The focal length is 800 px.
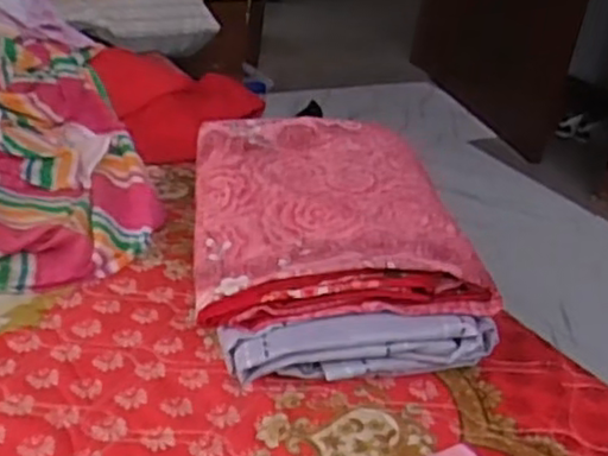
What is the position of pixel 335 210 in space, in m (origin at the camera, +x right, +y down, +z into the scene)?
(0.036, -0.020, 0.902)

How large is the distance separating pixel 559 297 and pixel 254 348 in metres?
1.512

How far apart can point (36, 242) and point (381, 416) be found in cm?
49.3

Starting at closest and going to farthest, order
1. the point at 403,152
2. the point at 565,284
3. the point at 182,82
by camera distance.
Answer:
the point at 403,152, the point at 182,82, the point at 565,284

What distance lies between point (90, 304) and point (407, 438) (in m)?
0.401

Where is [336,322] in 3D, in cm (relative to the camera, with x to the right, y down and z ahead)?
(3.2, 9.3, 78.2)

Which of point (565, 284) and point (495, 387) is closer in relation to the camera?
point (495, 387)

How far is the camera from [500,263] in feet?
7.283

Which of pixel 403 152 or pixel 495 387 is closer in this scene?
pixel 495 387

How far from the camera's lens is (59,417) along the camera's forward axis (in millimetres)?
746

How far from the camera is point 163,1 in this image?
1991 mm

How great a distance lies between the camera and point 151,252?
3.388 feet

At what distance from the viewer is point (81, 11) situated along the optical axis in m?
1.686

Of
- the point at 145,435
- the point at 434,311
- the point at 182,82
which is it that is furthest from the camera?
the point at 182,82

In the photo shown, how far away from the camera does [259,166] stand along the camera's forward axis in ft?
3.236

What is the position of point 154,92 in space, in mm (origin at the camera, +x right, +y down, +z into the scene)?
(-256, -234, 1381)

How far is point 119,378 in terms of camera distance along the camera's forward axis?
811 mm

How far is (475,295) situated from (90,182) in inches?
24.12

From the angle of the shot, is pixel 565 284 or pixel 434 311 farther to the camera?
pixel 565 284

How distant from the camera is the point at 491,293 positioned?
0.829 metres

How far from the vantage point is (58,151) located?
3.949 ft

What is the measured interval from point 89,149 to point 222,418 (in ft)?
1.936

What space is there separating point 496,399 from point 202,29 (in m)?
1.526
